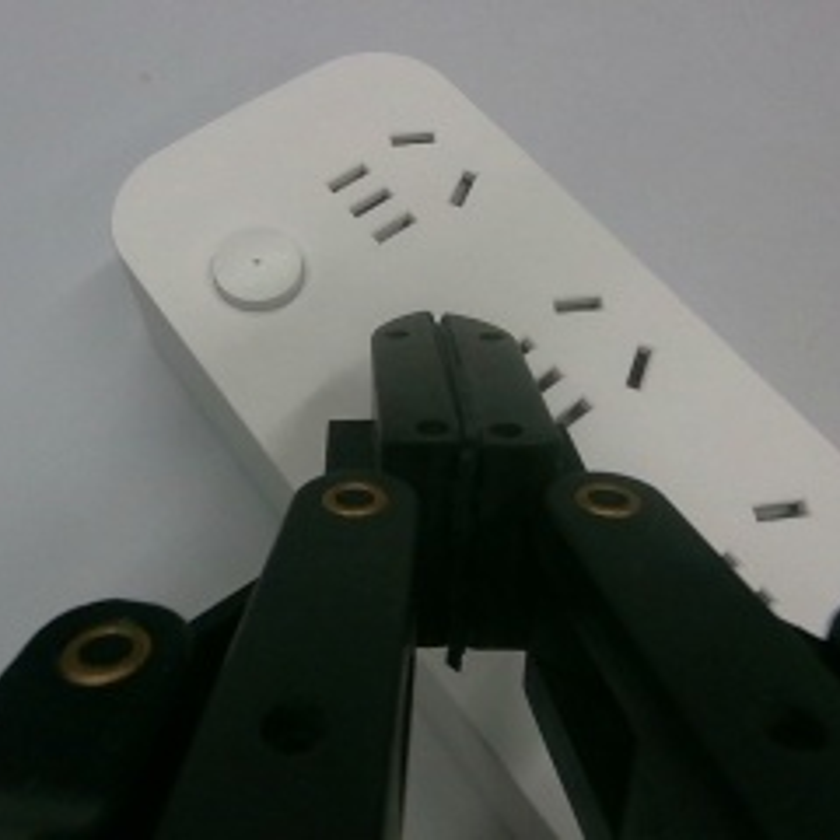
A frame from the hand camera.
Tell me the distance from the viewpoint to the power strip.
About 12.6 cm from the camera.
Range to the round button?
Roughly 11.9 cm.
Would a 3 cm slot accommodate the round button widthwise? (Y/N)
Y
